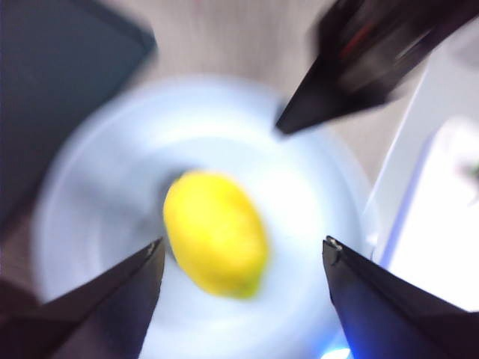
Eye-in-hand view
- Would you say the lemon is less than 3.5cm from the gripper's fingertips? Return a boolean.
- false
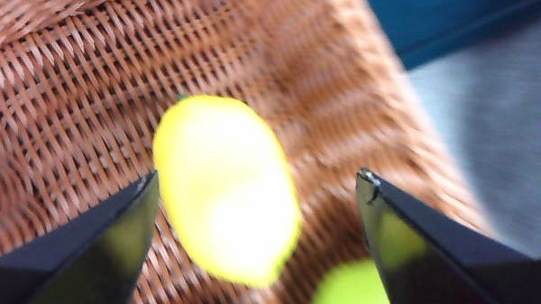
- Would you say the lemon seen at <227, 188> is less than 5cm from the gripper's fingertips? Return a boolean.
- true
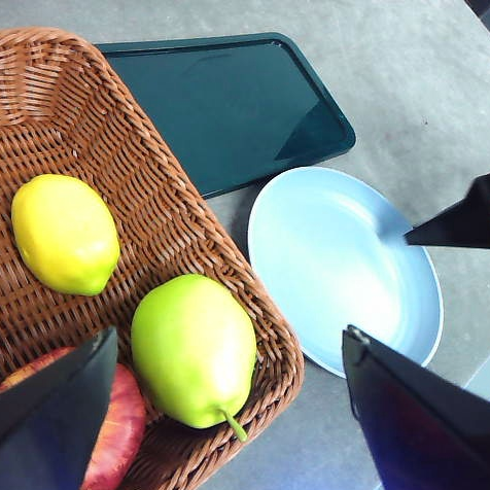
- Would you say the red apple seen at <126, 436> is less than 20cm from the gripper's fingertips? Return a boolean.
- true
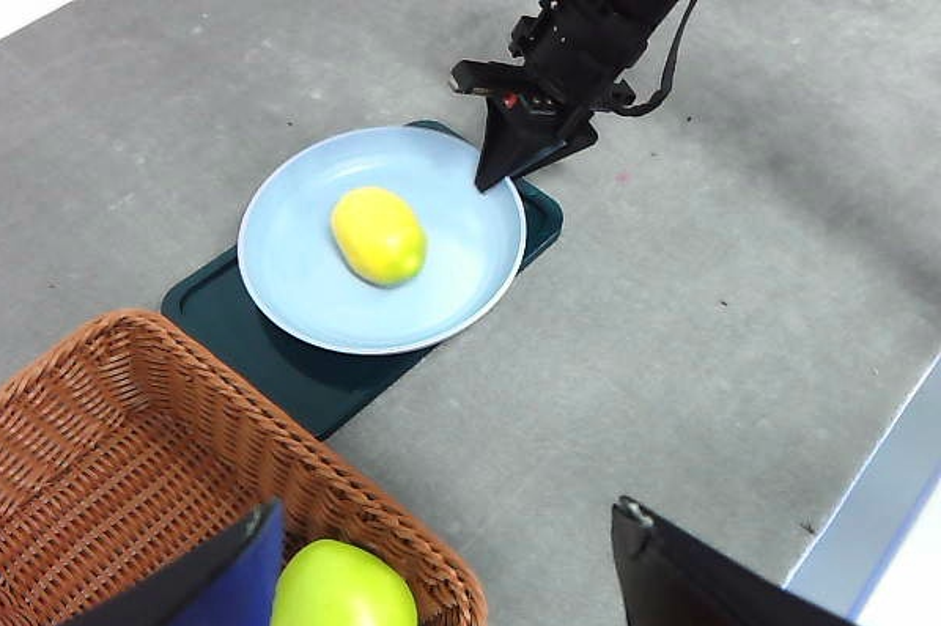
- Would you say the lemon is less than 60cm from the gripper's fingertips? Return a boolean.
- true
